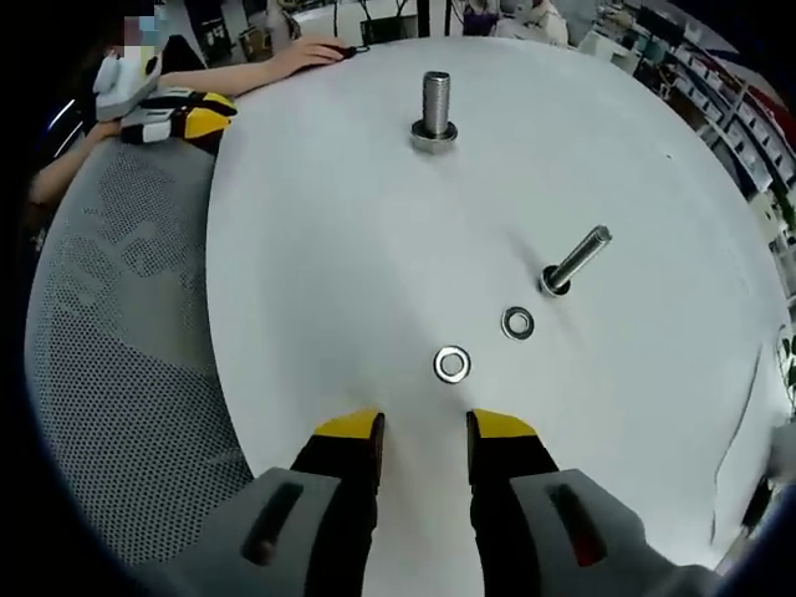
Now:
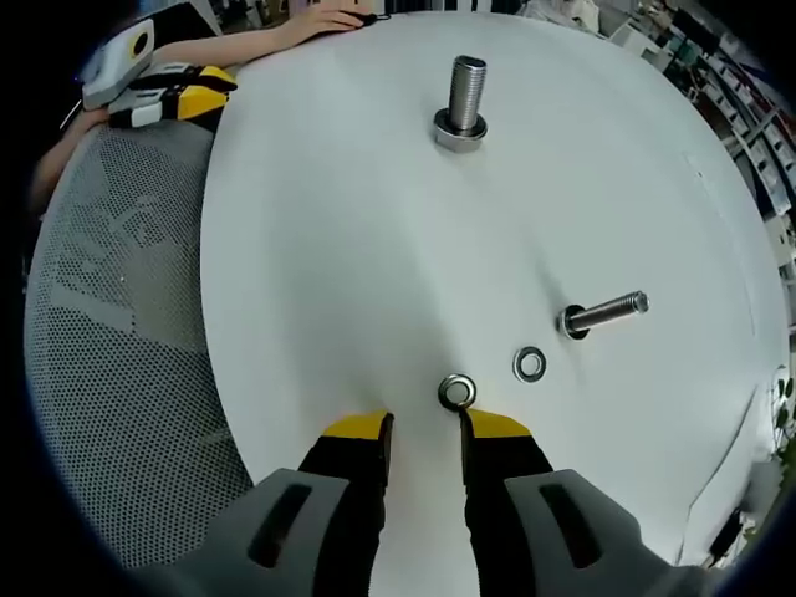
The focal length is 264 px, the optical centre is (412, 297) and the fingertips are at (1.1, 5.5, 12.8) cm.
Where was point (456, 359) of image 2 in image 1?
[446, 333]
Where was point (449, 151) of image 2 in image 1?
[425, 152]
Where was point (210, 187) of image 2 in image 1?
[213, 206]
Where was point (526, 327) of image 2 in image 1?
[508, 291]
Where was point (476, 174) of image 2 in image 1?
[450, 170]
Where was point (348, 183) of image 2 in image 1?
[338, 186]
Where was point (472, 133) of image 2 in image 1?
[444, 136]
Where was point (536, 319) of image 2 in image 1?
[517, 283]
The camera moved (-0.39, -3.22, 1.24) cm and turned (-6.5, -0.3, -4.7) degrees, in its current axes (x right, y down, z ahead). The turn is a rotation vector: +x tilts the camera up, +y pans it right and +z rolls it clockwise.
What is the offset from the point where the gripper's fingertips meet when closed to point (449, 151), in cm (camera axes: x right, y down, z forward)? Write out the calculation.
In image 1: (425, 152)
Lens distortion: large, but it mostly cancels out here
With the camera's turn undone = (425, 152) rotated by (6.5, 0.3, 4.7) degrees = (441, 112)
Parallax in y = 112 - 151 = -39 px
Pixels from centre = 112 - 297 = -185 px
Depth = (focal length × move down - pixels from centre × move ahead) / parallax = (264 × (-3.22) - (-185) × 1.24) / (-39) = (-850.08 - (-229.4)) / (-39) = -620.68 / (-39) = 15.9 cm
Right of the camera ≈ 2.6 cm
Down from the camera ≈ -10.0 cm
From the fingertips = (right, down, depth) - fingertips = (2.6, -10.0, 15.9) - (1.1, 5.5, 12.8) = (1.5, -15.5, 3.1) cm
Would the fingertips close on that exact spot? no
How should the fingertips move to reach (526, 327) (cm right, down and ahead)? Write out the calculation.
In image 1: (508, 291)
Lens distortion: small
With the camera's turn undone = (508, 291) rotated by (6.5, 0.3, 4.7) degrees = (512, 269)
Parallax in y = 269 - 327 = -58 px
Pixels from centre = 269 - 297 = -28 px
Depth = (focal length × move down - pixels from centre × move ahead) / parallax = (264 × (-3.22) - (-28) × 1.24) / (-58) = (-850.08 - (-34.72)) / (-58) = -815.36 / (-58) = 14.1 cm
Right of the camera ≈ 6.6 cm
Down from the camera ≈ 1.7 cm
From the fingertips = (right, down, depth) - fingertips = (6.6, 1.7, 14.1) - (1.1, 5.5, 12.8) = (5.5, -3.8, 1.3) cm
Would the fingertips close on that exact spot? no
